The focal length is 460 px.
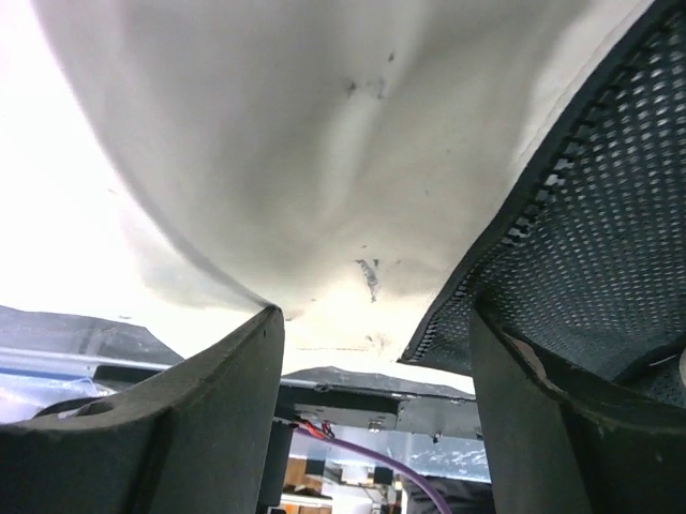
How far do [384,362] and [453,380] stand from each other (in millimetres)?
37

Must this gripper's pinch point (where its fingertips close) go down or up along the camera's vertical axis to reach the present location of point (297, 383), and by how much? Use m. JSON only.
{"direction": "down", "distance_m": 0.059}

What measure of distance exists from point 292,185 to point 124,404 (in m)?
0.051

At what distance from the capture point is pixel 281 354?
152mm

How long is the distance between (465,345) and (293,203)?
95 mm

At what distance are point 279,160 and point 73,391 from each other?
0.398m

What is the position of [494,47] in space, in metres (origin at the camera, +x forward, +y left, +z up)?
(0.064, -0.022, 0.030)

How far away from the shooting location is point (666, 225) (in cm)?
9.2

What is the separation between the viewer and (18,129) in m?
0.094

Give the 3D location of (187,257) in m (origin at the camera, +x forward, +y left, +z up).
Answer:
(0.133, 0.043, 0.000)

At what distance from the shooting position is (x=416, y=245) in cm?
11.4

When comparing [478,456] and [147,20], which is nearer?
[147,20]

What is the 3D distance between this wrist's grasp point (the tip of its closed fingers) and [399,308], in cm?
0.8

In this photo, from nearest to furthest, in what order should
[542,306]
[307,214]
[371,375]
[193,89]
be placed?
[193,89] < [307,214] < [542,306] < [371,375]

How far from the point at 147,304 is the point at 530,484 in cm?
13.9

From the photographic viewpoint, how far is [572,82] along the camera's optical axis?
0.226 feet

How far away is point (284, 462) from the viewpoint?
298mm

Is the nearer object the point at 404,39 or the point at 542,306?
the point at 404,39

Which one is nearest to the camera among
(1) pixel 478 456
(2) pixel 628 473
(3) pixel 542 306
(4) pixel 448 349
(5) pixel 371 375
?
(2) pixel 628 473

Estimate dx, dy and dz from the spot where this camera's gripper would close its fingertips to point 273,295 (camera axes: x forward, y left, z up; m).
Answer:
(0.003, 0.032, 0.007)

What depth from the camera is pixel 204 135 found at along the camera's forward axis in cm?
8.8

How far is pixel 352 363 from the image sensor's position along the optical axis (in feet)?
0.706

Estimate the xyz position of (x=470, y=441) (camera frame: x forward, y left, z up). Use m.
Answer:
(0.369, -0.104, -0.151)

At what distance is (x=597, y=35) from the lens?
2.48 inches

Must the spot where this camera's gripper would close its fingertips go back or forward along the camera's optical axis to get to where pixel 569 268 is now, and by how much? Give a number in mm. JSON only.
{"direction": "back", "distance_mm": 38}

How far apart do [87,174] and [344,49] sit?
2.69 inches

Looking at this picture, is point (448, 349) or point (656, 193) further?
point (448, 349)
